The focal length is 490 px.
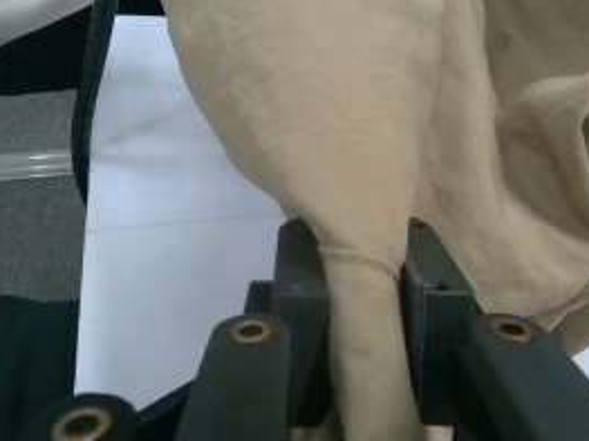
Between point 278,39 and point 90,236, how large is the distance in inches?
7.98

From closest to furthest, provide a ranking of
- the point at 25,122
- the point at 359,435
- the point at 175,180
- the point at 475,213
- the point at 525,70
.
the point at 359,435 < the point at 475,213 < the point at 525,70 < the point at 175,180 < the point at 25,122

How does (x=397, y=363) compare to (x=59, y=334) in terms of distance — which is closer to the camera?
(x=397, y=363)

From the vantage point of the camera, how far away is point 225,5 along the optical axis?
0.107 metres

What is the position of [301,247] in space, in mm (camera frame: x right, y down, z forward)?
(1, 5, 93)

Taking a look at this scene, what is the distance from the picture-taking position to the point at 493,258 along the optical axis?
12.4 centimetres

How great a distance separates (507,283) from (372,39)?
0.070 m

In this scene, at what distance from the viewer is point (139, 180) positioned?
0.297 m

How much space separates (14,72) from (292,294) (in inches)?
50.97

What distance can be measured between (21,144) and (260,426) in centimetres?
141.4

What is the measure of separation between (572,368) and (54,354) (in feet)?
1.017

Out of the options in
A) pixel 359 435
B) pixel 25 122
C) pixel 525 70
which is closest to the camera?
pixel 359 435

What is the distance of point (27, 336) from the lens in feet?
1.019

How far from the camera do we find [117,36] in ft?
1.331

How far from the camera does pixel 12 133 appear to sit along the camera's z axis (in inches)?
50.75

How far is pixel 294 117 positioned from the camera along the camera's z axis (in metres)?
0.095

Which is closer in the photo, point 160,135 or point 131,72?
point 160,135

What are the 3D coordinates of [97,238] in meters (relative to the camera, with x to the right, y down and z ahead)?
(-0.106, 0.010, 0.265)

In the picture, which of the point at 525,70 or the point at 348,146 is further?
the point at 525,70

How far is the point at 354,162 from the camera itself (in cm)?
9.4

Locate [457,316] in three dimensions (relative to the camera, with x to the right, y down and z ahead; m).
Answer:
(0.026, 0.015, 0.077)

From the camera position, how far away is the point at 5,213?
110.7 centimetres
